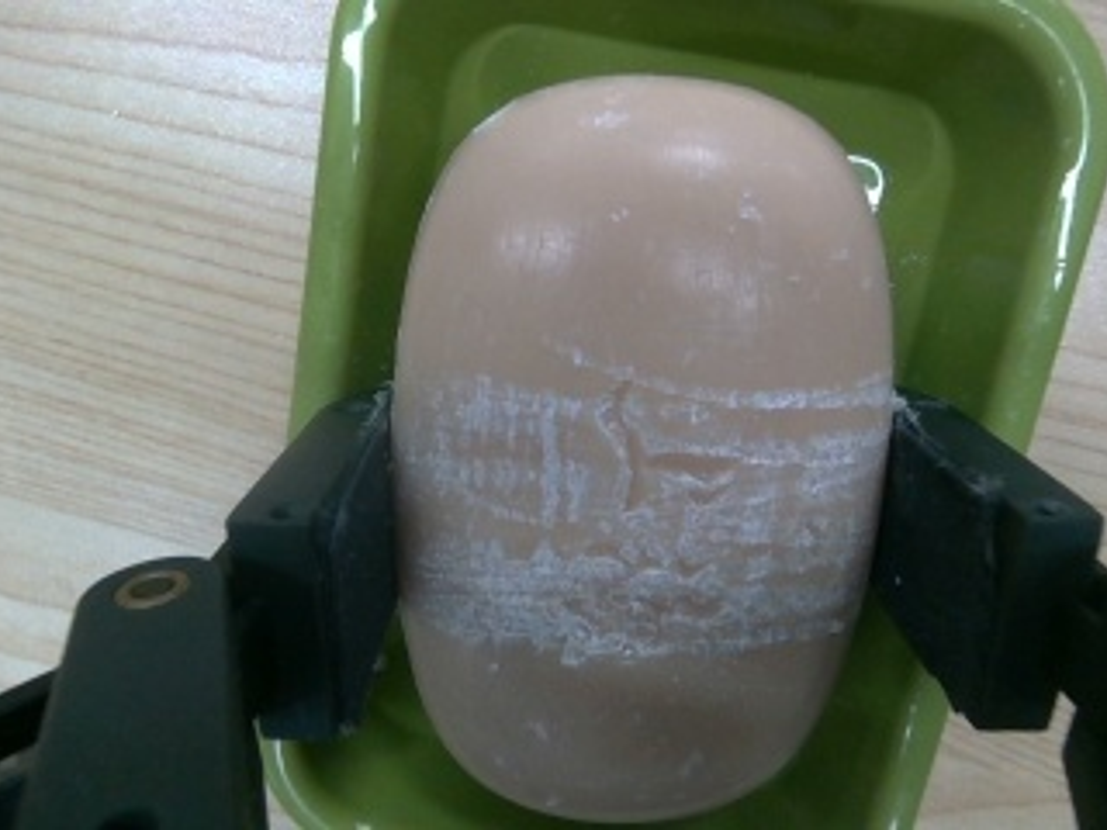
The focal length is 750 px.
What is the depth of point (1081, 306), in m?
0.124
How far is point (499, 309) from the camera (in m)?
0.070
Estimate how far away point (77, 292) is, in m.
0.129
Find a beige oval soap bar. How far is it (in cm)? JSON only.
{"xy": [641, 371], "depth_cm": 7.0}
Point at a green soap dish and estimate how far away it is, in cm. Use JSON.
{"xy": [956, 95], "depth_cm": 9.6}
